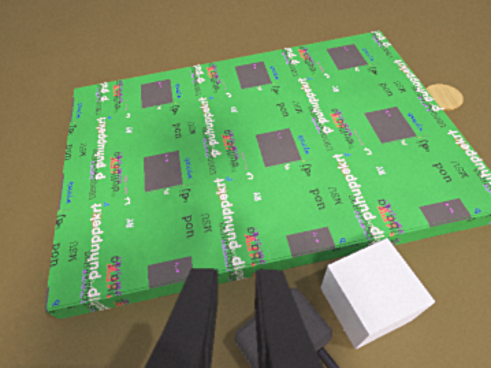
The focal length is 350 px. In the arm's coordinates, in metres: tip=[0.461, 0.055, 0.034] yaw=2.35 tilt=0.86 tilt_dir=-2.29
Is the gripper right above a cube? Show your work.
Cube: pixel (374, 293)
Spot straight below the gripper: (251, 343)
Error right in the picture ≈ 0.052 m
Error up in the picture ≈ 0.017 m
Picture right, in the arm's axes = (cos(yaw), sin(yaw)) = (cos(2.35), sin(2.35)) = (-0.703, 0.711)
Picture up, in the arm's axes = (-sin(yaw), cos(yaw)) = (-0.711, -0.703)
Move = error right · picture right + error up · picture up = 0.052 · (-0.703, 0.711) + 0.017 · (-0.711, -0.703) = (-0.049, 0.025) m
New position = tip + move = (0.461, 0.055) + (-0.049, 0.025) = (0.412, 0.080) m
Distance to move = √((-0.049)² + 0.025²) = 0.055 m
Lined up (within 0.02 m)? 0.055 ≥ 0.02, so no
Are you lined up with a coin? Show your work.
Coin: pixel (446, 96)
Spot straight below the gripper: (251, 343)
Error right in the picture ≈ 0.139 m
Error up in the picture ≈ 0.163 m
Picture right, in the arm's axes = (cos(yaw), sin(yaw)) = (cos(2.35), sin(2.35)) = (-0.703, 0.711)
Picture up, in the arm's axes = (-sin(yaw), cos(yaw)) = (-0.711, -0.703)
Move = error right · picture right + error up · picture up = 0.139 · (-0.703, 0.711) + 0.163 · (-0.711, -0.703) = (-0.214, -0.016) m
New position = tip + move = (0.461, 0.055) + (-0.214, -0.016) = (0.247, 0.039) m
Distance to move = √((-0.214)² + (-0.016)²) = 0.215 m
Lined up (within 0.02 m)? 0.215 ≥ 0.02, so no
